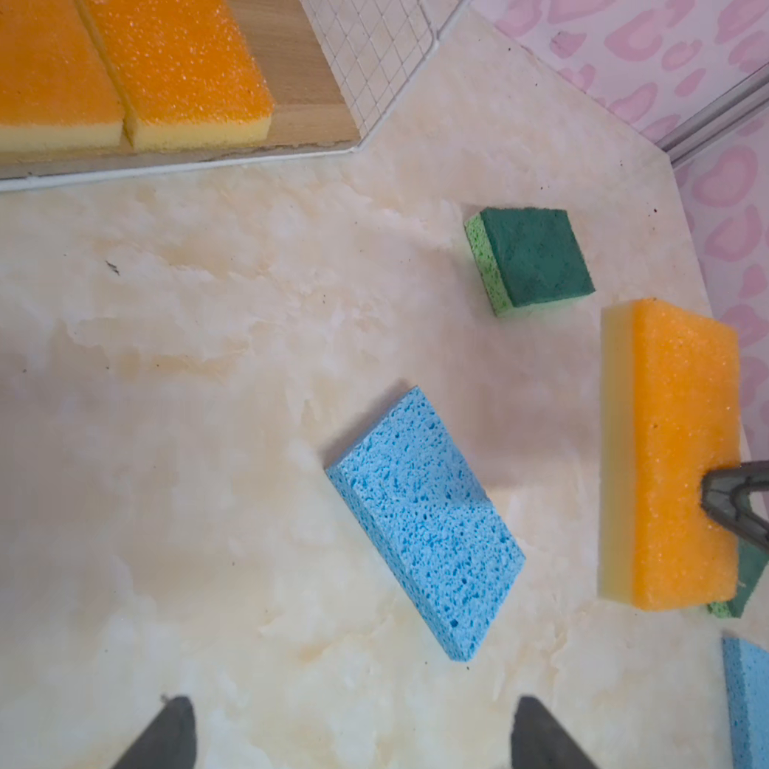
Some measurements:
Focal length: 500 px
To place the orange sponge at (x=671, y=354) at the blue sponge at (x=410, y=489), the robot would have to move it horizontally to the left in the image.
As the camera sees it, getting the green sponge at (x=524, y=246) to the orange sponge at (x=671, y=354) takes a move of 0 in right, 4 in down and 6 in back.
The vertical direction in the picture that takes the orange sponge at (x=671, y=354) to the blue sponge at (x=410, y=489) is down.
